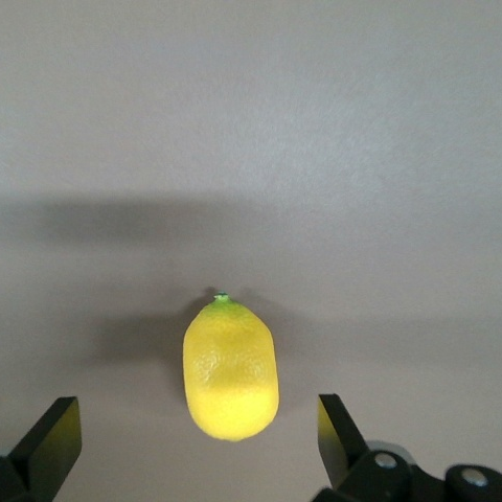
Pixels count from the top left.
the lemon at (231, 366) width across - 5 cm
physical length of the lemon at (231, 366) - 8 cm
